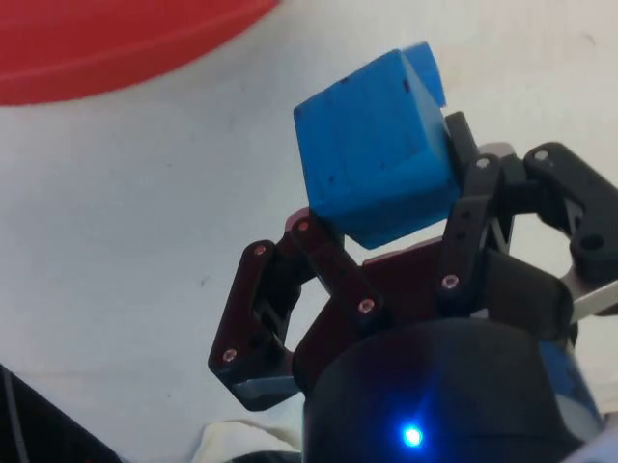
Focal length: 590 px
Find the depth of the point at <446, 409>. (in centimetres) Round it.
11
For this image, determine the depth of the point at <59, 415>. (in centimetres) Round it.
67
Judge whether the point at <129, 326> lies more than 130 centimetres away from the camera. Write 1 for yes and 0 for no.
0
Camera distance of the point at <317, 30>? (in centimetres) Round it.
34
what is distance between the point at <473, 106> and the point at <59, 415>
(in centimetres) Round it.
56
